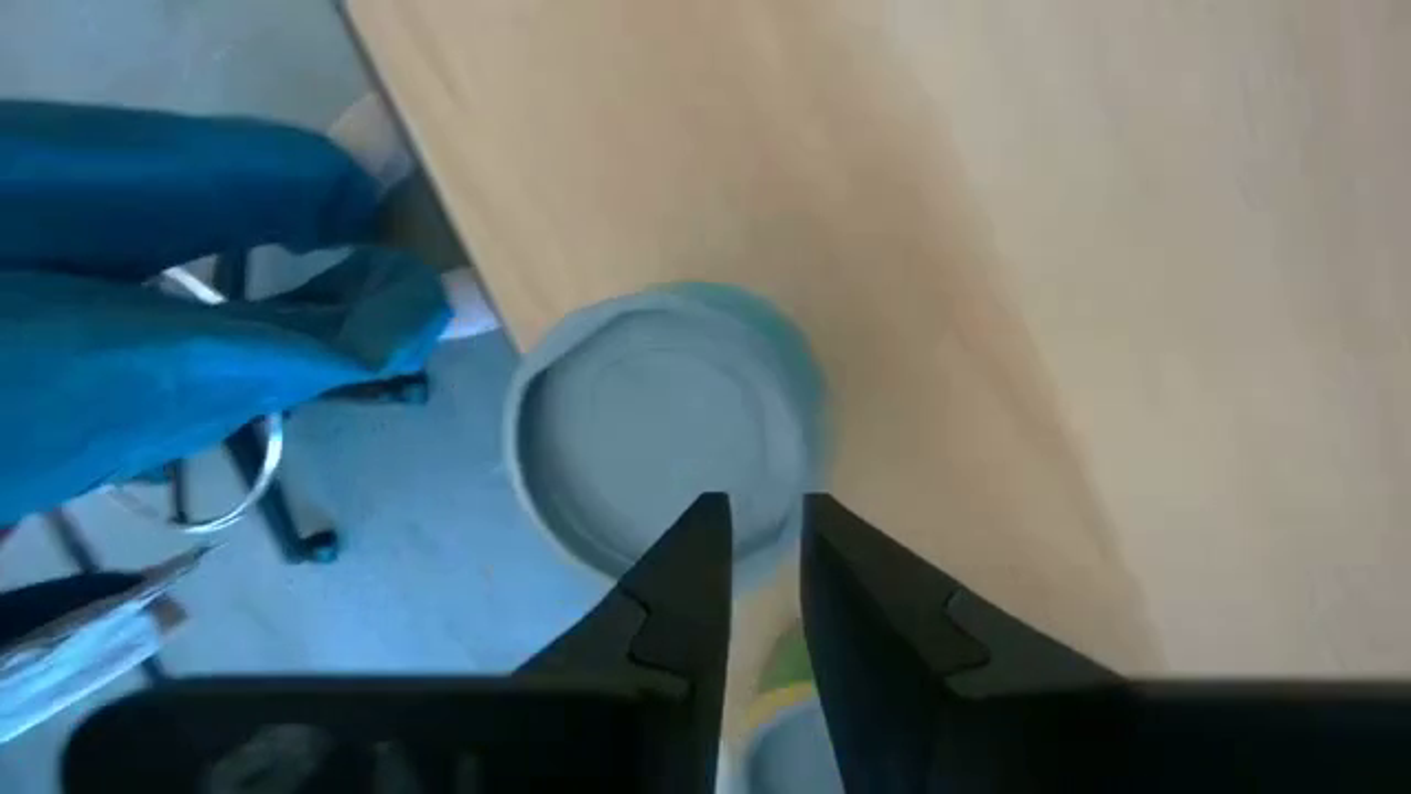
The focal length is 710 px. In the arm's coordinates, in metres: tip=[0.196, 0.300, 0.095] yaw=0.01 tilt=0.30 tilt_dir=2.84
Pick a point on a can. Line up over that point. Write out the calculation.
Can: pixel (662, 442)
Where the gripper would land: (800, 459)
Error right in the picture ~ -0.026 m
Error up in the picture ~ 0.001 m
Picture right, in the arm's axes = (cos(yaw), sin(yaw)) = (cos(0.01), sin(0.01)) = (1.000, 0.010)
Picture up, in the arm's axes = (-sin(yaw), cos(yaw)) = (-0.010, 1.000)
Move = error right * picture right + error up * picture up = -0.026 * (1.000, 0.010) + 0.001 * (-0.010, 1.000) = (-0.026, 0.001) m
Goal = tip + move = (0.196, 0.300) + (-0.026, 0.001) = (0.170, 0.301) m
Distance to move = sqrt((-0.026)**2 + 0.001**2) = 0.026 m
Lined up to begin with (within 0.02 m)? 0.026 >= 0.02, so no
